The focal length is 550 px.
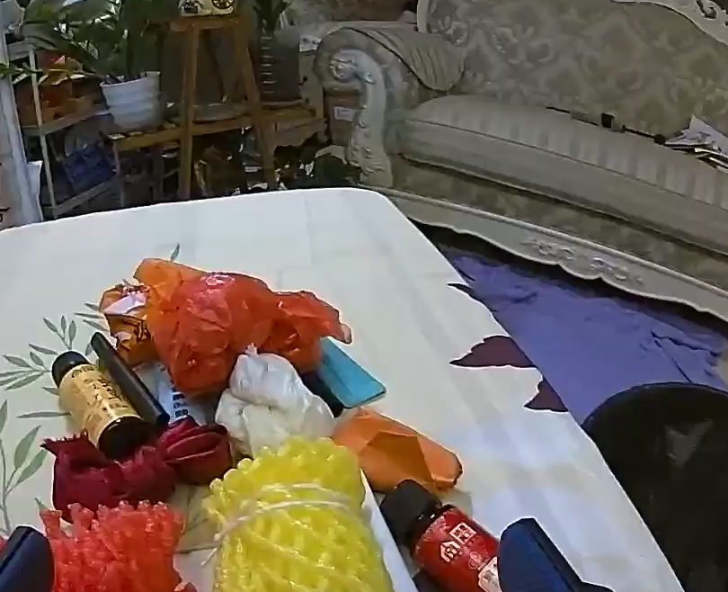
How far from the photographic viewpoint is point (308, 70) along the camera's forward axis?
1868 mm

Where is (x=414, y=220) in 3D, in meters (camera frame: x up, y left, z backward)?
(0.271, -0.186, -1.978)

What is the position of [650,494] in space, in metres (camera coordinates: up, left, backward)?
(-0.151, -0.245, -0.393)

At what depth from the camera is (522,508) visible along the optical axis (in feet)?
0.655

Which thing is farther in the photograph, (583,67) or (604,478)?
(583,67)

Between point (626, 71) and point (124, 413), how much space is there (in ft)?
7.197

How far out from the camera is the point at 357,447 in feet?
0.662

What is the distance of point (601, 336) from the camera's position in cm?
145.3

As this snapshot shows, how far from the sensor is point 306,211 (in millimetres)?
440

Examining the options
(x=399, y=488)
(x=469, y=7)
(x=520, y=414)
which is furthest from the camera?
(x=469, y=7)

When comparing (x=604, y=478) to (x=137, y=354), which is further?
(x=137, y=354)

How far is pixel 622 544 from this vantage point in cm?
18.5

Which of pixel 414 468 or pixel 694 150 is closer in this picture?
pixel 414 468

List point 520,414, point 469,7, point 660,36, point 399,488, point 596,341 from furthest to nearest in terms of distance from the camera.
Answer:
point 469,7, point 660,36, point 596,341, point 520,414, point 399,488

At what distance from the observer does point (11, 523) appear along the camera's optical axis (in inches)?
6.66

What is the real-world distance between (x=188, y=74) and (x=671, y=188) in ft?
4.346

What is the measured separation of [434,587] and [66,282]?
0.991ft

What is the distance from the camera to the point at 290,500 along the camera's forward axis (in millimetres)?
143

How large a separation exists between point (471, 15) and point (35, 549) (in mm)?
2379

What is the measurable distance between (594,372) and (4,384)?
4.360 ft

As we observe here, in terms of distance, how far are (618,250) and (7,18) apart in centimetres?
178.6

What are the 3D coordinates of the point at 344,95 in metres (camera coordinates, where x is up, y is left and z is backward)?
(0.673, 0.046, -1.771)

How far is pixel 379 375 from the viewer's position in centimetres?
26.5
